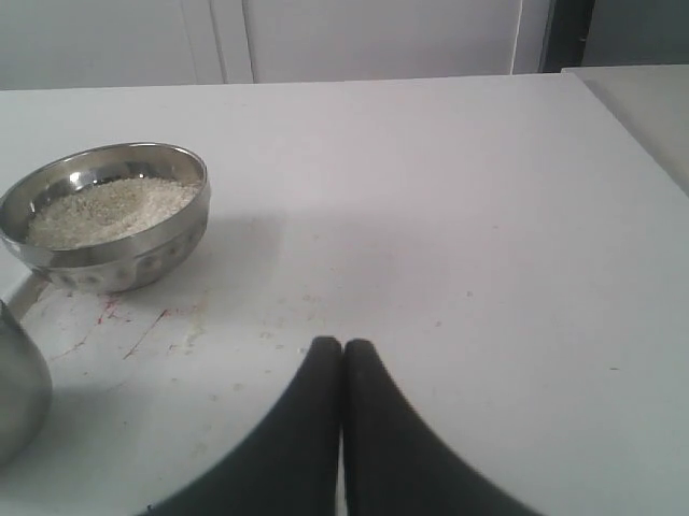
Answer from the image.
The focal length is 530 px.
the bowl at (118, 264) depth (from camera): 0.342 m
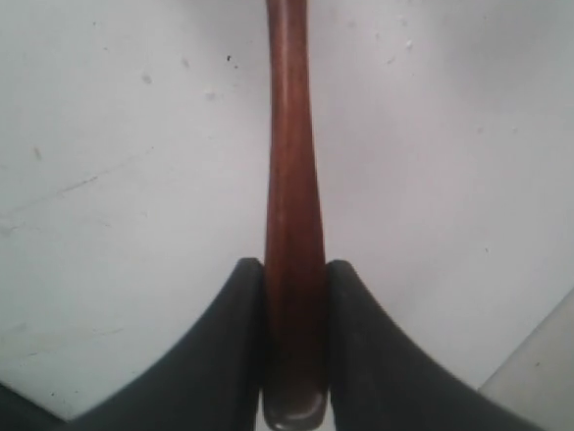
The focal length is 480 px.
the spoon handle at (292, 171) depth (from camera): 0.107 m
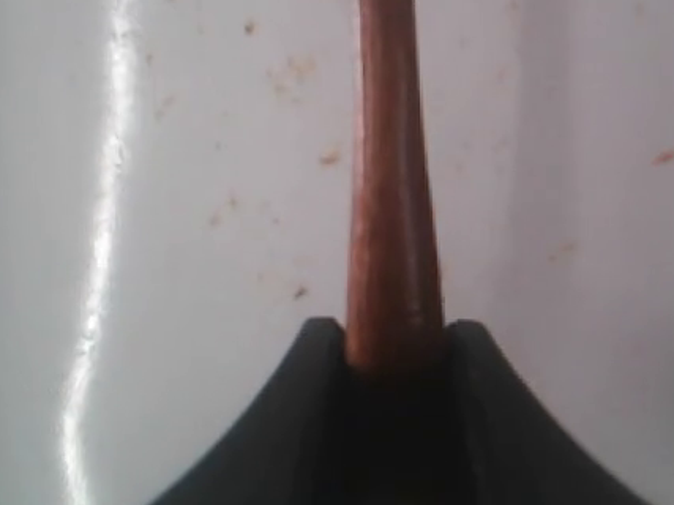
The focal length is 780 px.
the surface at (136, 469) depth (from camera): 0.160 m
